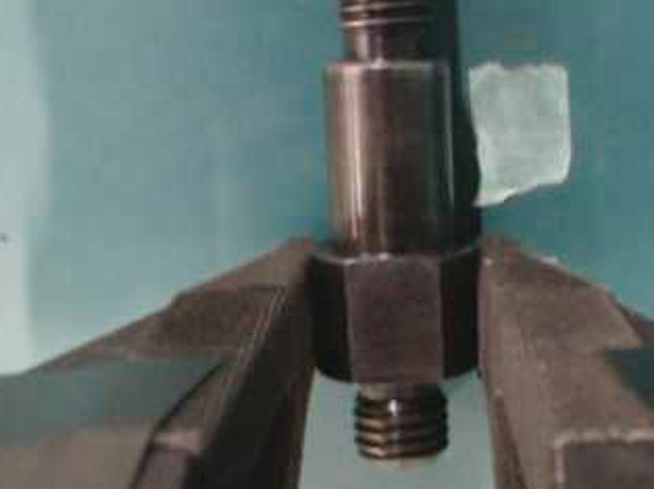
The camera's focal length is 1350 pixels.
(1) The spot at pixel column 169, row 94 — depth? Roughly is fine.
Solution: 7 inches.
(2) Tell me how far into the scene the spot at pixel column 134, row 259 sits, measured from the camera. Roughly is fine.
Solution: 7 inches.
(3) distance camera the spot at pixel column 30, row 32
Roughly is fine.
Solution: 7 inches.
